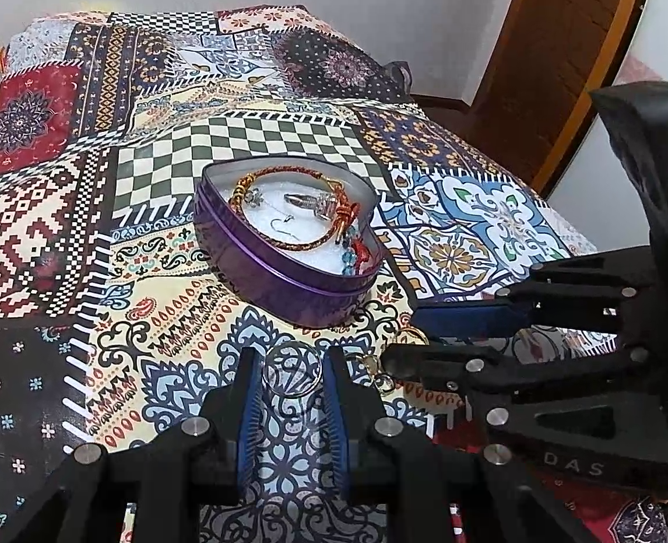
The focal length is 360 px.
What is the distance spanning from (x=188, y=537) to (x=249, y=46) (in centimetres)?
76.4

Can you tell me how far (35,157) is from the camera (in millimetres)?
323

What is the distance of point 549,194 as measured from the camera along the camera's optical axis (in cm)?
113.1

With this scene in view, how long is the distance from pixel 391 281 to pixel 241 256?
88 millimetres

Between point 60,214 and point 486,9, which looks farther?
point 486,9

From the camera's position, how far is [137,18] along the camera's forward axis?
529 mm

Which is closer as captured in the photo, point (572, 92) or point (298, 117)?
point (298, 117)

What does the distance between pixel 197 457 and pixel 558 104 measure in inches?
79.13

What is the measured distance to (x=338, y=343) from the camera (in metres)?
0.163

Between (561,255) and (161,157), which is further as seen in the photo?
(561,255)

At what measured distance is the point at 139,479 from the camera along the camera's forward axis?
0.060m

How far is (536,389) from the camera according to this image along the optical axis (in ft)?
0.328

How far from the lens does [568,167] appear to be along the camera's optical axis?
1.029 meters

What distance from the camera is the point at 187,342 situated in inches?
6.03

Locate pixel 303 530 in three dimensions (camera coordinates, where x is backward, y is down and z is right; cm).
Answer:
(-10.9, 9.7, -0.8)

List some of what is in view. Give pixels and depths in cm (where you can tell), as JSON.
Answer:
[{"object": "silver ring", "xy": [292, 370]}, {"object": "wooden door", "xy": [579, 9]}, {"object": "red braided bracelet", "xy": [294, 242]}, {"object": "patchwork bedspread", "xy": [235, 149], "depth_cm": 24.8}, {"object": "purple heart-shaped tin", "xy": [288, 288], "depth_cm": 15.2}]

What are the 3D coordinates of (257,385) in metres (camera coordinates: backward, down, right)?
(-0.100, 0.034, -0.022)

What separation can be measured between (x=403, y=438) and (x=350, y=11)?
1755 millimetres
